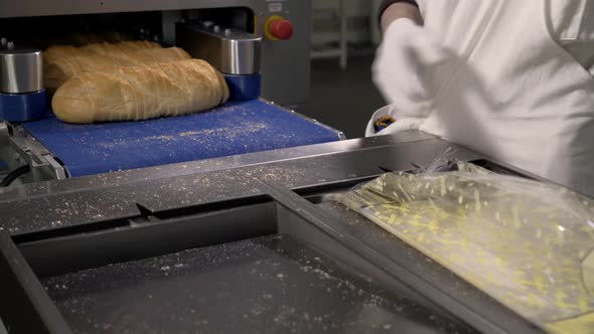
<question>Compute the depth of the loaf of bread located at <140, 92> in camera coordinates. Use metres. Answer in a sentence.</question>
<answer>The image puts the loaf of bread located at <140, 92> at a depth of 2.1 metres.</answer>
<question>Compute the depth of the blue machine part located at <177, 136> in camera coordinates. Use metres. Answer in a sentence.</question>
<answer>The image puts the blue machine part located at <177, 136> at a depth of 2.0 metres.</answer>
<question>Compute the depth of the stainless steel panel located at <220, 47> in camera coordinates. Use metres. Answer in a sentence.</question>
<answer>The image puts the stainless steel panel located at <220, 47> at a depth of 2.3 metres.</answer>
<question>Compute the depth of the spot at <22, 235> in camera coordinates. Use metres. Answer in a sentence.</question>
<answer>The image puts the spot at <22, 235> at a depth of 1.4 metres.</answer>
